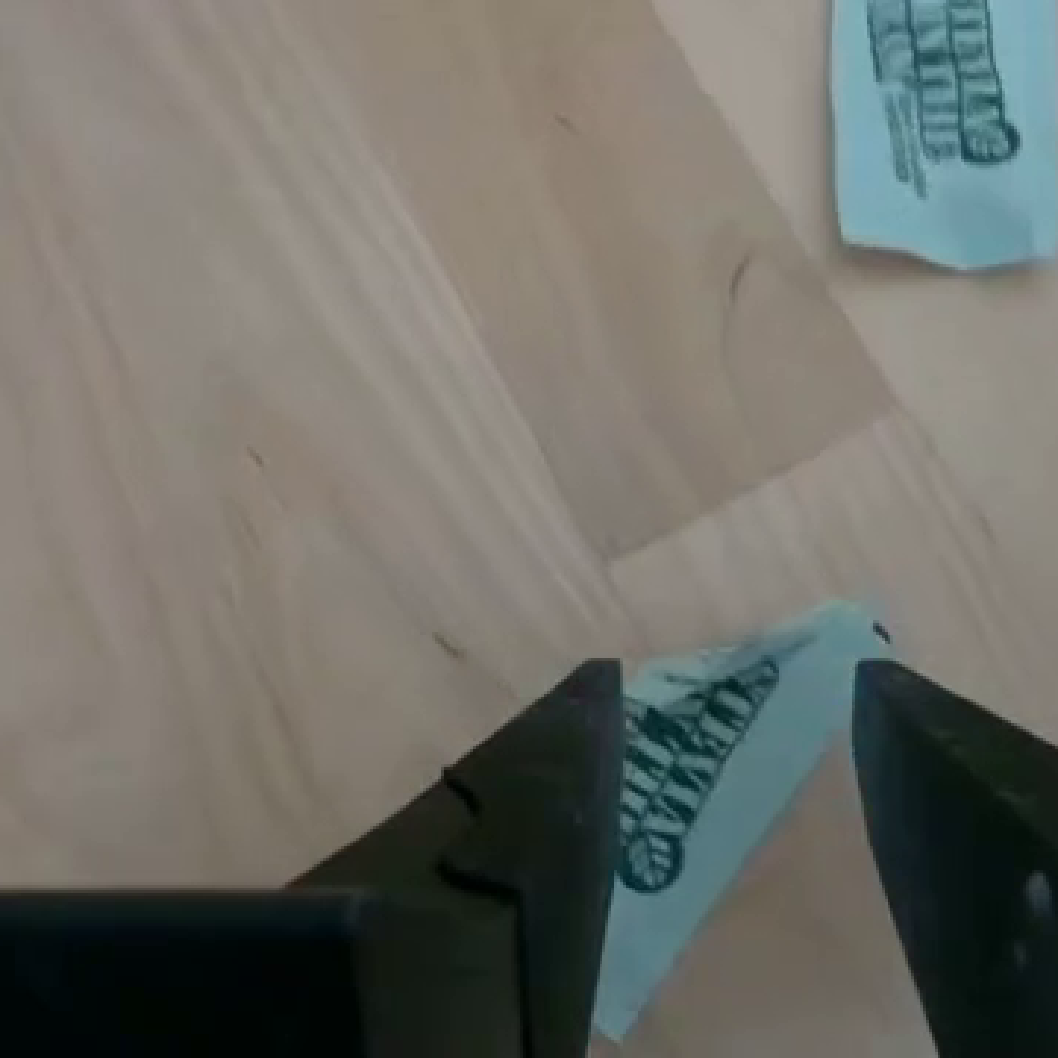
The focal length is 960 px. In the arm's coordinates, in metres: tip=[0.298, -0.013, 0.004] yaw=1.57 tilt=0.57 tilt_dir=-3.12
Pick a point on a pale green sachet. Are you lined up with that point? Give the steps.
Pale green sachet: at (697, 756)
Spot straight below the gripper: (721, 705)
Error right in the image ≈ -0.004 m
Error up in the image ≈ -0.007 m
Image right, in the arm's axes = (cos(yaw), sin(yaw)) = (cos(1.57), sin(1.57)) = (0.001, 1.000)
Image up, in the arm's axes = (-sin(yaw), cos(yaw)) = (-1.000, 0.001)
Move = error right · image right + error up · image up = -0.004 · (0.001, 1.000) + (-0.007) · (-1.000, 0.001) = (0.007, -0.004) m
New position = tip + move = (0.298, -0.013) + (0.007, -0.004) = (0.305, -0.017) m
Distance to move = √(0.007² + (-0.004)²) = 0.008 m
Lined up (within 0.02 m)? 0.008 < 0.02, so yes
